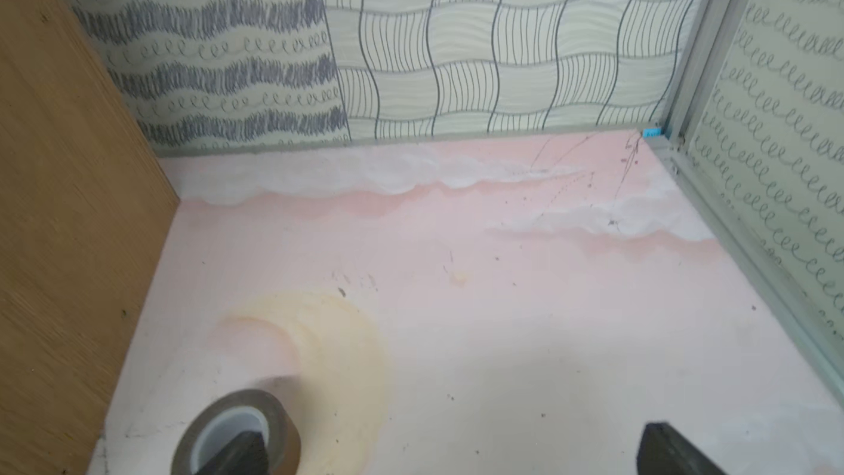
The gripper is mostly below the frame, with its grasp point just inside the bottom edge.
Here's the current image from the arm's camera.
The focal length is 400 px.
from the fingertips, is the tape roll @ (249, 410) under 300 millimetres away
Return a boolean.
True
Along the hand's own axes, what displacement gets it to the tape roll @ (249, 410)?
Left: 110 millimetres, down: 96 millimetres and forward: 88 millimetres
